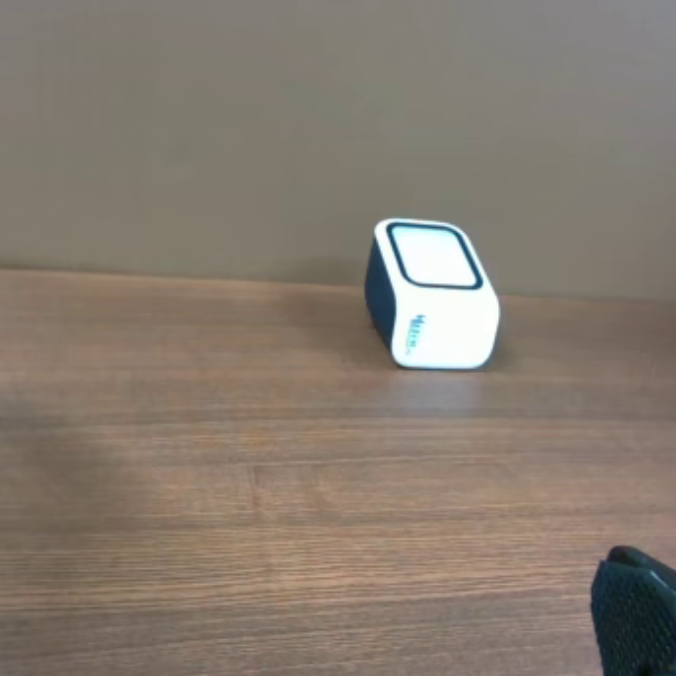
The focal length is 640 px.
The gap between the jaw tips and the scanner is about 43.1 centimeters.
